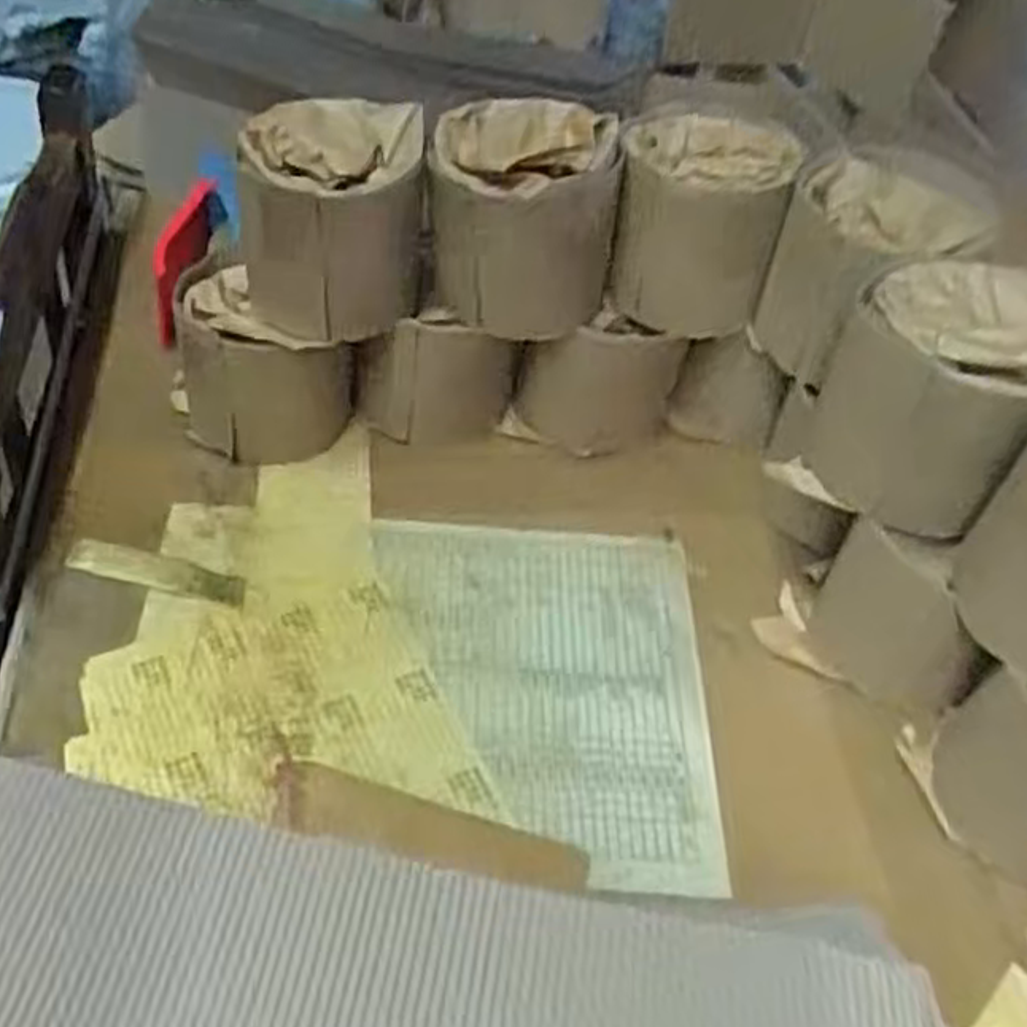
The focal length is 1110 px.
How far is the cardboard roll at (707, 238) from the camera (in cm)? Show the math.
Edges: (705, 108), (705, 340)
Physical size ≈ 12.9 cm
Apparent size = 340 - 108 = 232 px
Depth = focal length × physical size / apparent size = 1110 × 12.9 / 232 = 61.7 cm
